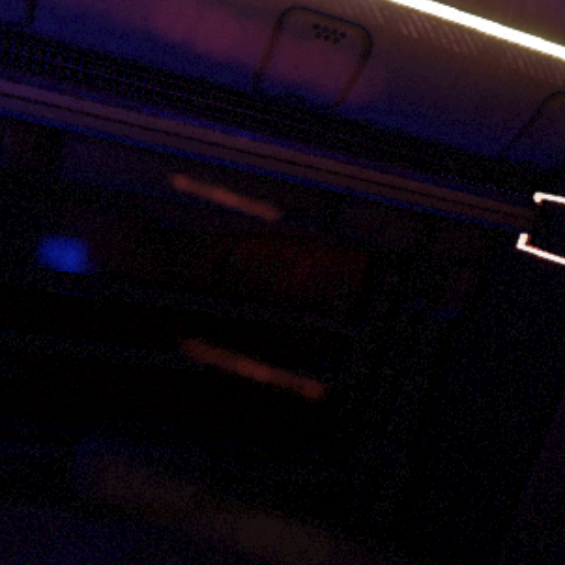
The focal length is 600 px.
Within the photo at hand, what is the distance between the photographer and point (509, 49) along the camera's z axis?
3872 mm

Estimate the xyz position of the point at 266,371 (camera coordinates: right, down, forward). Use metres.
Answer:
(-0.17, 0.78, 5.36)

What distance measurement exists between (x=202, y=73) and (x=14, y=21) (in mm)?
1100

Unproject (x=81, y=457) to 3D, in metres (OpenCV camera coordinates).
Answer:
(-1.65, 1.41, 4.76)

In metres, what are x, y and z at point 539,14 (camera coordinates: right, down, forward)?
(1.61, -1.71, 3.91)

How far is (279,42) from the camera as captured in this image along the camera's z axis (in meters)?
3.47

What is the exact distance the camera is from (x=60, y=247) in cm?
456

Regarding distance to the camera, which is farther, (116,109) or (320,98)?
(320,98)

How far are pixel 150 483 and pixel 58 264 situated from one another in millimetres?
1973

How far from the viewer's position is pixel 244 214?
4.79 meters

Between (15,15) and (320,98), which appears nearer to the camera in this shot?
(15,15)

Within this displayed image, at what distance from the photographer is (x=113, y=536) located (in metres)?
4.65

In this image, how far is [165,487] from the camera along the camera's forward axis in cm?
503

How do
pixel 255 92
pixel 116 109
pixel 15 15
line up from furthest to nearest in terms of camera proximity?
pixel 255 92, pixel 116 109, pixel 15 15

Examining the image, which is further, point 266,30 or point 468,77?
point 468,77

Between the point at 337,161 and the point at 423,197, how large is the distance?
0.72 metres

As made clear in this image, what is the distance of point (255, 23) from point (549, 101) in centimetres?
205

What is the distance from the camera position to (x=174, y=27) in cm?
331

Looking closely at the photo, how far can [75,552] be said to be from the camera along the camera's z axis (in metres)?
4.37

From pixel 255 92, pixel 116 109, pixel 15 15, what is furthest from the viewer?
pixel 255 92

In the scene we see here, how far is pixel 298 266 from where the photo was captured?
523 centimetres

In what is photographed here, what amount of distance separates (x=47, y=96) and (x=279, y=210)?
6.75 feet

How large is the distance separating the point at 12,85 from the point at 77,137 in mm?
904
